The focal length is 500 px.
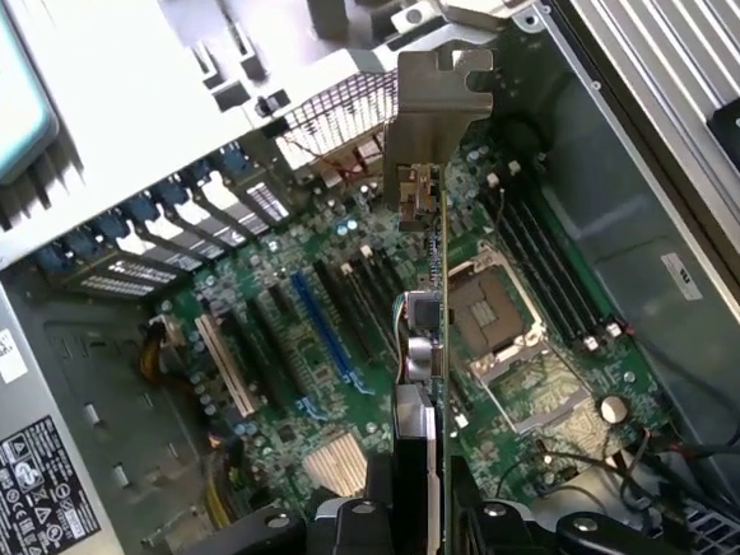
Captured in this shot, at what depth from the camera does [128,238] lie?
1.017 feet

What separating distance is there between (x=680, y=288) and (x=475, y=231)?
0.16m

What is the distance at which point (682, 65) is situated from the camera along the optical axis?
0.44 metres

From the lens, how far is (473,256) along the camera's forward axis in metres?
0.40

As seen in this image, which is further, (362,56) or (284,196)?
(284,196)

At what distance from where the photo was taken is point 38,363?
0.865ft

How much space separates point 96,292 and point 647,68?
48.6 centimetres

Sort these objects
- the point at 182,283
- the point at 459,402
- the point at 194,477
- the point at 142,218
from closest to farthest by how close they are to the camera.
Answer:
1. the point at 142,218
2. the point at 194,477
3. the point at 459,402
4. the point at 182,283

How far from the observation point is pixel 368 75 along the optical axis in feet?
0.92

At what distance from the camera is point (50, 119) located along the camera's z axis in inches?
17.24

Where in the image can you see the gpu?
(437,311)

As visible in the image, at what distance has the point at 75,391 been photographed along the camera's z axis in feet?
0.92

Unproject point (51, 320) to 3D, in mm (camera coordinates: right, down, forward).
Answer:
(-185, 25, 292)

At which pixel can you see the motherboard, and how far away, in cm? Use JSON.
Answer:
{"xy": [353, 388], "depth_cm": 39.6}

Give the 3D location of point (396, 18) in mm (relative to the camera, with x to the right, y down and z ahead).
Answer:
(15, -149, 287)

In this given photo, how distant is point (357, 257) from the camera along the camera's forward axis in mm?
388

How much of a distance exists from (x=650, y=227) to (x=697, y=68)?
25.4cm

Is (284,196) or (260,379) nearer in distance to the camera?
(284,196)

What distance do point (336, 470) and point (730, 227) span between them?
38.5cm
